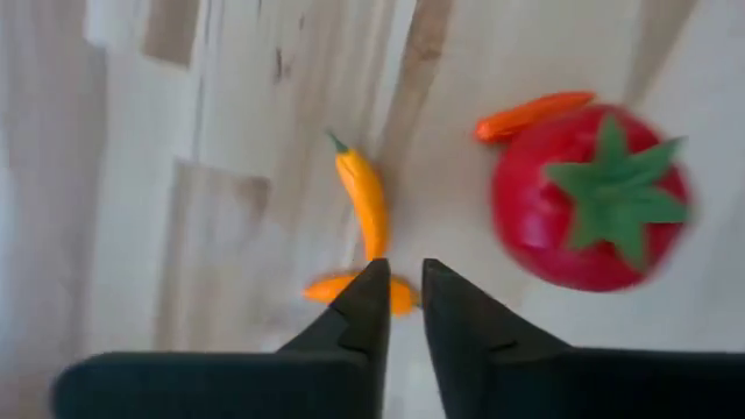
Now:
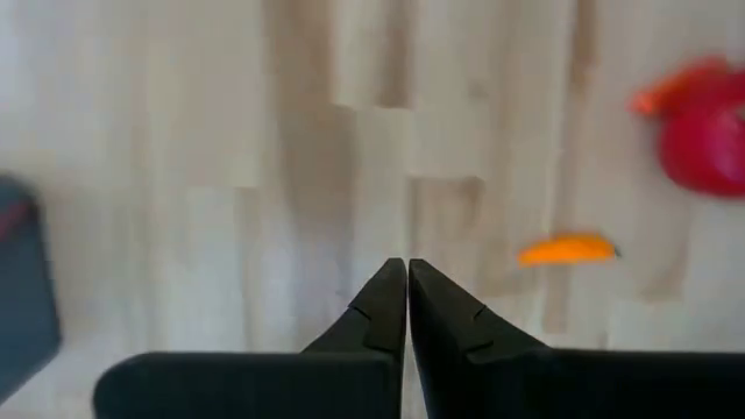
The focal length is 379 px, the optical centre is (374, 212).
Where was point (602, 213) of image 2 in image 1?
[418, 255]
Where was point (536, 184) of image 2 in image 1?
[340, 202]
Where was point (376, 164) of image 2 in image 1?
[135, 133]
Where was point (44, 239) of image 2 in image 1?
out of view
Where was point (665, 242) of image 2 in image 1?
hidden
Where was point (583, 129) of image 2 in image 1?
[411, 147]
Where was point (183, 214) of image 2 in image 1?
out of view
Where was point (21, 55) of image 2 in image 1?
out of view
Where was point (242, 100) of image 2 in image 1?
out of view
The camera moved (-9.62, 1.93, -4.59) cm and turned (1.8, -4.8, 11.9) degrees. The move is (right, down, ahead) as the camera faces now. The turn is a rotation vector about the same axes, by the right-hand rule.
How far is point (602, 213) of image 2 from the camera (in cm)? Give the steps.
In image 1: (418, 255)
Lens distortion: small
With the camera's turn undone = (418, 255) rotated by (-1.8, 4.8, -11.9) degrees = (460, 254)
Disparity in x = 460 - 602 = -142 px
Pixels from centre = 460 - 374 = 86 px
Depth = (focal length * move right - pixels from centre * move ahead) / disparity = (379 * (-9.62) - 86 * (-4.59)) / (-142) = (-3645.98 - (-394.74)) / (-142) = -3251.24 / (-142) = 22.9 cm
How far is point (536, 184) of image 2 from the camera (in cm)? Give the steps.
In image 1: (340, 202)
Lens distortion: small
With the camera's turn undone = (340, 202) rotated by (-1.8, 4.8, -11.9) degrees = (372, 218)
Disparity in x = 372 - 536 = -164 px
Pixels from centre = 372 - 374 = -2 px
Depth = (focal length * move right - pixels from centre * move ahead) / disparity = (379 * (-9.62) - (-2) * (-4.59)) / (-164) = (-3645.98 - 9.18) / (-164) = -3655.16 / (-164) = 22.3 cm
